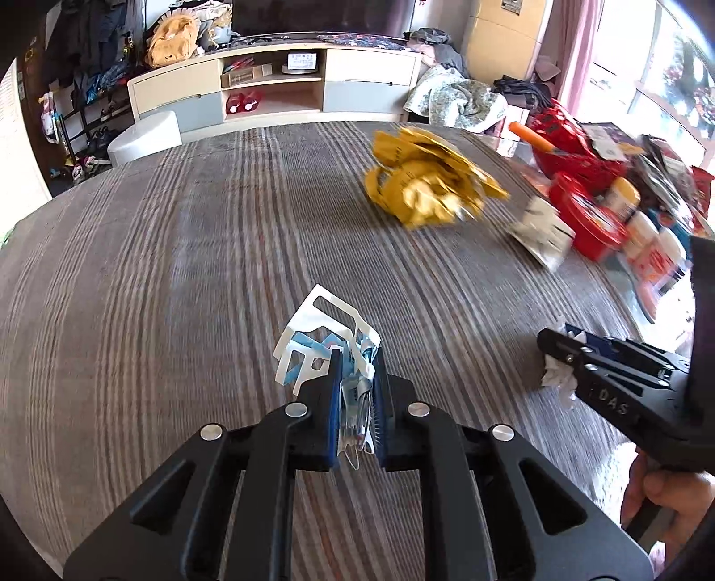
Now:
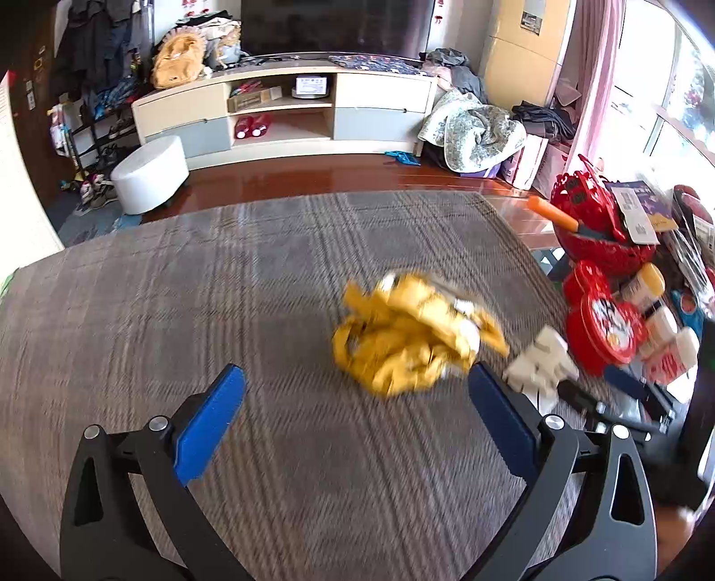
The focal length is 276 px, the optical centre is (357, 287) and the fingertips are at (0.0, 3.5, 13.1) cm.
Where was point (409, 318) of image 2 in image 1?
[427, 150]
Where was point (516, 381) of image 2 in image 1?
[519, 233]
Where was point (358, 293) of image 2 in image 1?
[385, 135]
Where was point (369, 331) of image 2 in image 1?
[395, 167]
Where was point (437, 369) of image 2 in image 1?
[453, 204]
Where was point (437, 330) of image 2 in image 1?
[452, 156]
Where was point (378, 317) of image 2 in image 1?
[402, 154]
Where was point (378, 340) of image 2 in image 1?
[403, 171]
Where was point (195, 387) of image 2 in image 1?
[227, 238]
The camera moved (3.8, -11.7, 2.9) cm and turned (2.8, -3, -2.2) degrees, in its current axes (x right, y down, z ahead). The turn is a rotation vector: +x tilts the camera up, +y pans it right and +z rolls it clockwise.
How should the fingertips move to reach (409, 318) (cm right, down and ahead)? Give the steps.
Same point in image 1: (427, 150)
Lens distortion: too large to triangulate
Depth ≈ 17.0 cm
Right of the camera = (x − centre x) × depth / focal length = (409 − 357) × 17.0 / 276 = 3.2 cm
Down from the camera = (y − centre y) × depth / focal length = (318 − 287) × 17.0 / 276 = 1.9 cm
From the fingertips = (right, down, depth) − fingertips = (3.2, 1.9, 17.0) − (0.0, 3.5, 13.1) = (3.2, -1.6, 3.9) cm
If I closed now, would that point be between the fingertips? no
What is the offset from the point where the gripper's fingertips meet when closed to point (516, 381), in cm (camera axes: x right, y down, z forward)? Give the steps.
Same point in image 1: (519, 233)
Lens distortion: too large to triangulate
Depth ≈ 20.8 cm
Right of the camera ≈ 14.3 cm
Down from the camera ≈ 8.4 cm
From the fingertips = (right, down, depth) − fingertips = (14.3, 8.4, 20.8) − (0.0, 3.5, 13.1) = (14.3, 4.9, 7.7) cm
If I closed now, would that point be between the fingertips? no
